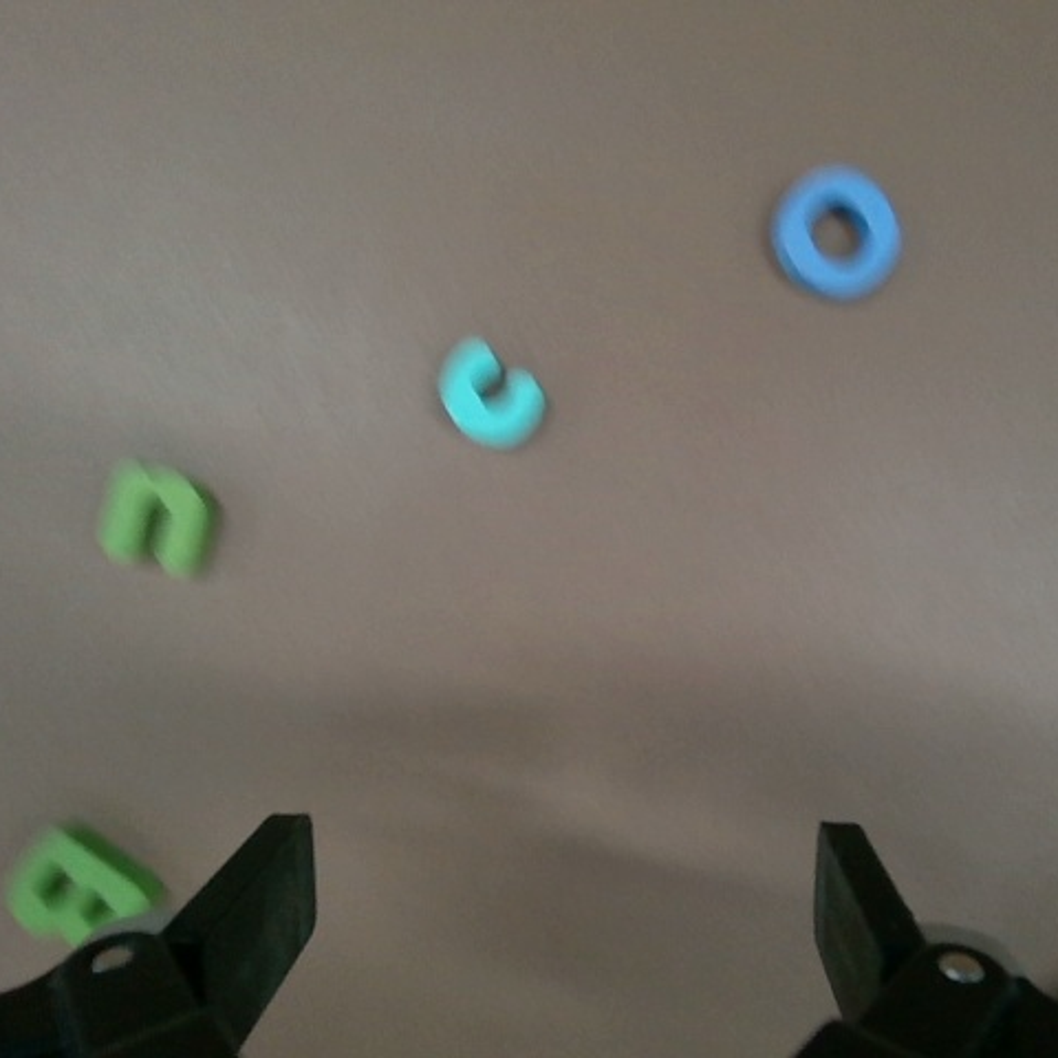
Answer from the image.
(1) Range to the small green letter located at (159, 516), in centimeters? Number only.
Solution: 22.2
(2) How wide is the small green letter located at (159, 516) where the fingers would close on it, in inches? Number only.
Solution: 1.1
